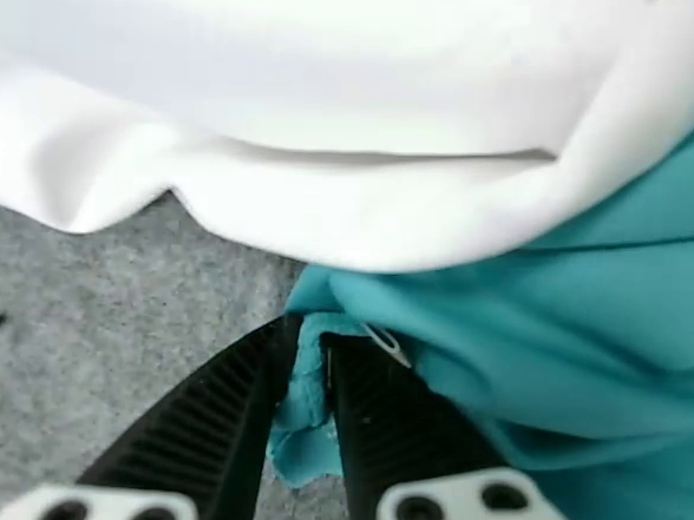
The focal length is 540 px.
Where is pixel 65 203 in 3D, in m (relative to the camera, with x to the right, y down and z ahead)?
(-0.058, -0.012, 0.109)

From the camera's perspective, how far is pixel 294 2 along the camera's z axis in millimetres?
105

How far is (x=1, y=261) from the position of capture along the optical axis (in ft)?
0.401

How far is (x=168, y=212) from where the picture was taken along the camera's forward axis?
0.118 metres

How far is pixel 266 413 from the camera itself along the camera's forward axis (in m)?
0.106

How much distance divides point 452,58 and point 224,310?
0.237 feet

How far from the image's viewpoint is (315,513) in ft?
0.430

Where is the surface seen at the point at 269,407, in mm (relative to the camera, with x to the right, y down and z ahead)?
(-16, 30, 110)

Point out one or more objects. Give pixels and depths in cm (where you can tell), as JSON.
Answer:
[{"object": "table", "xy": [83, 298], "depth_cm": 12.3}, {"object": "white shirt", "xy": [316, 109], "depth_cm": 11.1}, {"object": "teal shirt", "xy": [554, 323]}]

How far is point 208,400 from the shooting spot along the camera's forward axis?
0.323ft

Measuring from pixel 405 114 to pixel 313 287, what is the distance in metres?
0.040

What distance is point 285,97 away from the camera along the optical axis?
110mm

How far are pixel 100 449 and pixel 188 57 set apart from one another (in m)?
0.095

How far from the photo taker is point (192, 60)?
0.109 metres

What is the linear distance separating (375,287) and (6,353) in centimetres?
9.1
